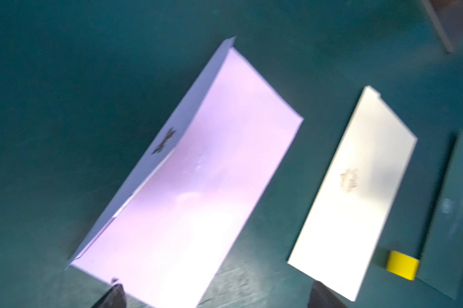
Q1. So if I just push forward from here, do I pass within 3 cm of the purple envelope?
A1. No

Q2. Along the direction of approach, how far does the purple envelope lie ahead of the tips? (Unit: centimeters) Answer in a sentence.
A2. Counting only the direction the gripper points, the purple envelope is ahead of the jaw tips by 7.2 cm.

